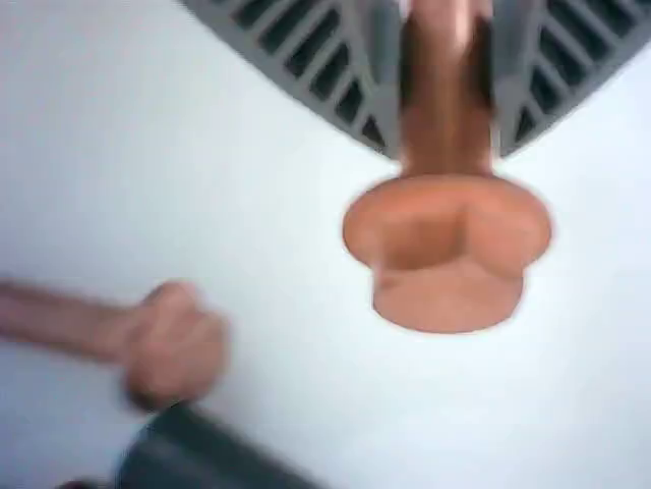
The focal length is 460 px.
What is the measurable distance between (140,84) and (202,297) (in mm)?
92

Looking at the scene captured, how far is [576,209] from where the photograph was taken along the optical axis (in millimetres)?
195

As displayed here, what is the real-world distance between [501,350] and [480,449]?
5.7cm

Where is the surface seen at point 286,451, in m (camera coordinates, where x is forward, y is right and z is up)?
(0.234, -0.020, -0.105)

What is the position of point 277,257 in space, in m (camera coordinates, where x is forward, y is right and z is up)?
(0.200, -0.021, -0.006)

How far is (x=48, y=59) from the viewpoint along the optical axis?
175mm

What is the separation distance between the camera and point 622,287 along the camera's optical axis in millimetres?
206

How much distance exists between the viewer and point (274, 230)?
19.6cm

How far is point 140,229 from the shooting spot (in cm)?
19.6

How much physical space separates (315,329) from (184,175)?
8.9 cm

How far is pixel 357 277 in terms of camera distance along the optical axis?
204 millimetres

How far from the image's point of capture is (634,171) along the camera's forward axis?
0.625 ft

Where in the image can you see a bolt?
(448, 256)

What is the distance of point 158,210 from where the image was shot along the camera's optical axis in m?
0.19

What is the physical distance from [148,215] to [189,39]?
0.07 metres
